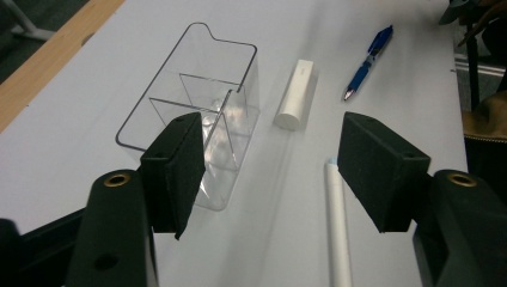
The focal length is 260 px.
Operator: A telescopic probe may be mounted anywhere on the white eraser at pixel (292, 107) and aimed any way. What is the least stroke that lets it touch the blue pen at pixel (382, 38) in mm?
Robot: 42 millimeters
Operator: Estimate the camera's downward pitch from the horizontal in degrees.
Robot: 59°
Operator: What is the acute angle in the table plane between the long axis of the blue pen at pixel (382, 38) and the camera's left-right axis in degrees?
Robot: 56°
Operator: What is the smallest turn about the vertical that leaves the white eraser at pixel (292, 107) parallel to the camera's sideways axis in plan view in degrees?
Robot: 68°
